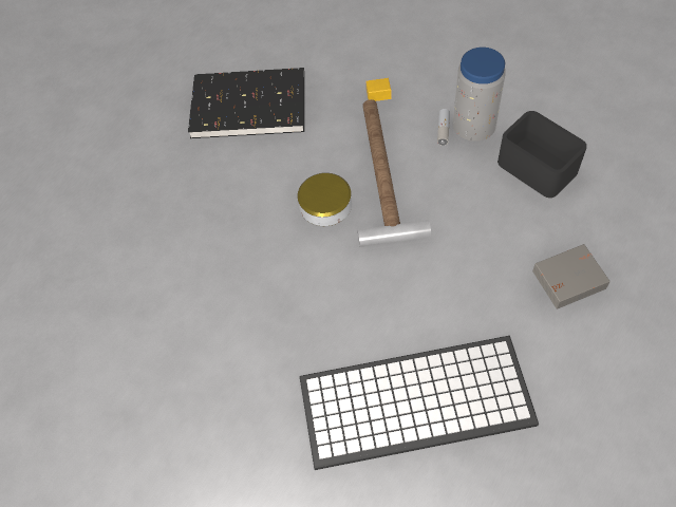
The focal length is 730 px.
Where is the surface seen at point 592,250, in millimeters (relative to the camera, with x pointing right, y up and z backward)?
(383, 4, -1104)

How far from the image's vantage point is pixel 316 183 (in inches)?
45.65

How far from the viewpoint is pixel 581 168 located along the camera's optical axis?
1.183 meters

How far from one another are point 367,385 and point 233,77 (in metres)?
0.629

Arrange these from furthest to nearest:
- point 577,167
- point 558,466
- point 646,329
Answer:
point 577,167, point 646,329, point 558,466

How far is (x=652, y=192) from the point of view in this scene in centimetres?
115.0

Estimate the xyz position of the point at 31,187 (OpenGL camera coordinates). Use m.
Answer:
(-0.519, 0.112, -1.239)

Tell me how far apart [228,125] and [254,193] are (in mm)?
144

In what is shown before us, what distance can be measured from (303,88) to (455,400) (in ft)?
2.027

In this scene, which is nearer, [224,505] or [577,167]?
[224,505]

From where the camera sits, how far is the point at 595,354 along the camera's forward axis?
3.344ft

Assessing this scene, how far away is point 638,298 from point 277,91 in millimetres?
685

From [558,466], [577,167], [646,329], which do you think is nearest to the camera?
[558,466]

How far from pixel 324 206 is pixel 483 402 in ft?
1.249

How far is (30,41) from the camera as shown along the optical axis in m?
1.425

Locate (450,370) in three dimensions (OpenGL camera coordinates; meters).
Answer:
(0.154, -0.160, -1.004)

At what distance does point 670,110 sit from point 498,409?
0.622 metres

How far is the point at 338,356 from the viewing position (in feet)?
3.423

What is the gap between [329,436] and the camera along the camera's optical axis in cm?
97.1

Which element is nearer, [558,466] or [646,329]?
[558,466]

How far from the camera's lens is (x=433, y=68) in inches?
51.86

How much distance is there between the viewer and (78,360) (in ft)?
3.502

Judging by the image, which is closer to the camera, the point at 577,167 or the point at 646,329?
the point at 646,329
